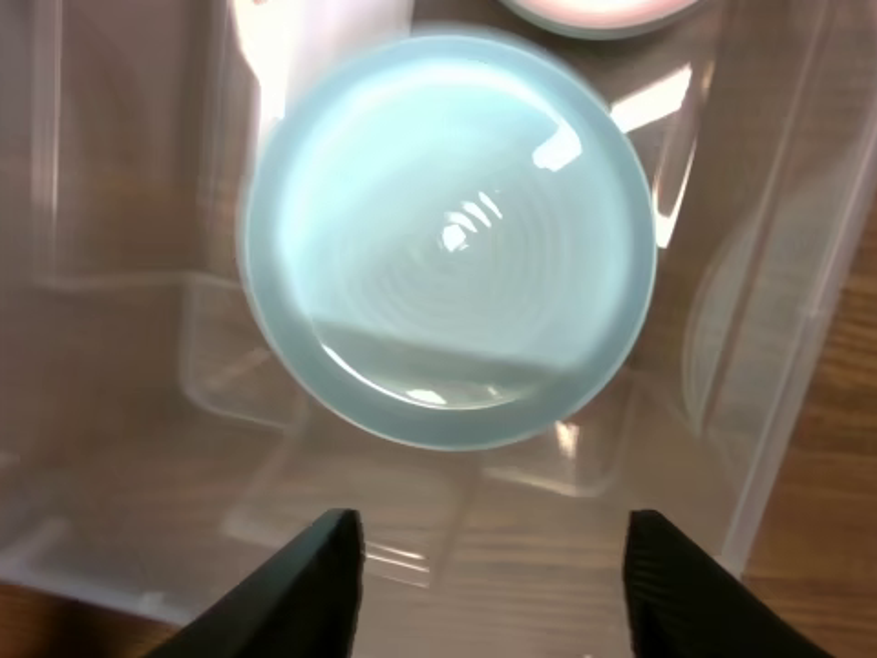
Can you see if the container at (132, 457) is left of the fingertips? Yes
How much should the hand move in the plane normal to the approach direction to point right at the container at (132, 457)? Left by 214 mm and down by 150 mm
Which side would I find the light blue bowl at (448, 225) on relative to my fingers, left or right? Left
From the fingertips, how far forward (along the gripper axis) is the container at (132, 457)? Approx. 219 mm
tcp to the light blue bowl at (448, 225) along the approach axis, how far Approx. 213 mm
